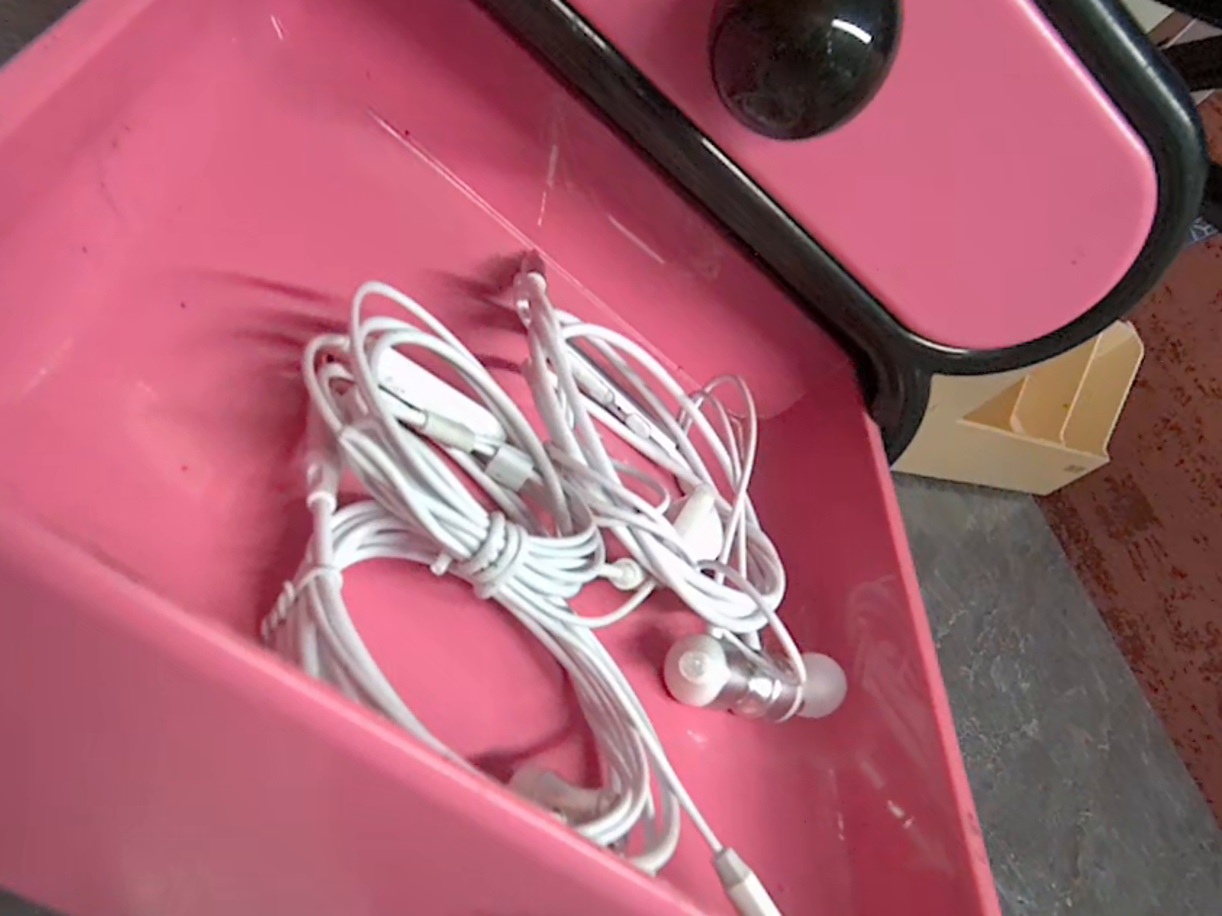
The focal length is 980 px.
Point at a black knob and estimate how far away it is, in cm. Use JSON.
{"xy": [805, 29], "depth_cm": 15.9}
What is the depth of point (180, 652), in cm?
7.5
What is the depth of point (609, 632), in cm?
17.9
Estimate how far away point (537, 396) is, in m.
0.18
